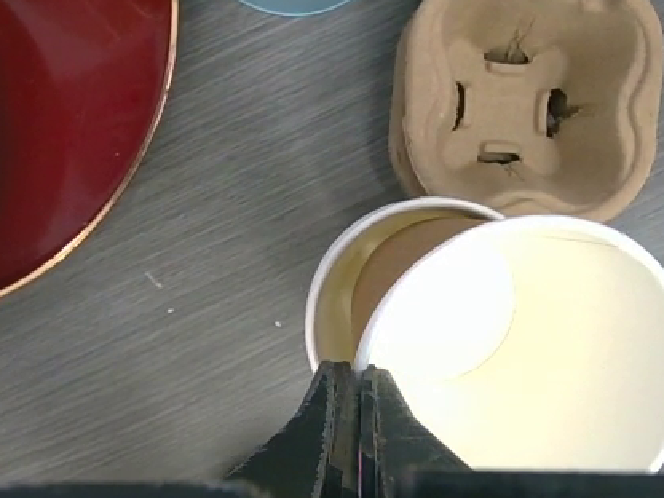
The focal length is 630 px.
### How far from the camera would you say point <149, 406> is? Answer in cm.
Around 33.2 cm

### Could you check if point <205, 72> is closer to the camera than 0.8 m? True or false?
True

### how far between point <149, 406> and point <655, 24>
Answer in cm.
Around 29.7 cm

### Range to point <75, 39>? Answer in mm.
Around 315 mm

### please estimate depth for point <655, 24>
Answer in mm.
Around 248 mm

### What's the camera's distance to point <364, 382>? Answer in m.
Around 0.124 m

